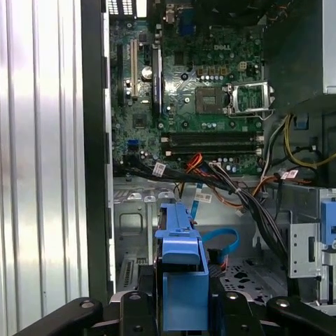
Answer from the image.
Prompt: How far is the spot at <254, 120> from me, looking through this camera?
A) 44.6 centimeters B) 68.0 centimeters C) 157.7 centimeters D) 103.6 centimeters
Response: A)

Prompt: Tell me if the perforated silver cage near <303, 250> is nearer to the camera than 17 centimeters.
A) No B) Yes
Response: A)

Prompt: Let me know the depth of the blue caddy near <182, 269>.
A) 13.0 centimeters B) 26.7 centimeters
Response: A)

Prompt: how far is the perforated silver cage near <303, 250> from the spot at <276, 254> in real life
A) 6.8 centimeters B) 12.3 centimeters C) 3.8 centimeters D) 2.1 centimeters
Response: C)

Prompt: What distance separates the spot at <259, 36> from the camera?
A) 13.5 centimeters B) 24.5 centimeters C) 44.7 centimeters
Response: C)

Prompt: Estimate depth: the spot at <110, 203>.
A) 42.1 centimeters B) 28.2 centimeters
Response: B)

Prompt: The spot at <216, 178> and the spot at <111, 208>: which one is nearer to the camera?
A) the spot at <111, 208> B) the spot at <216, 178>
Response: A)

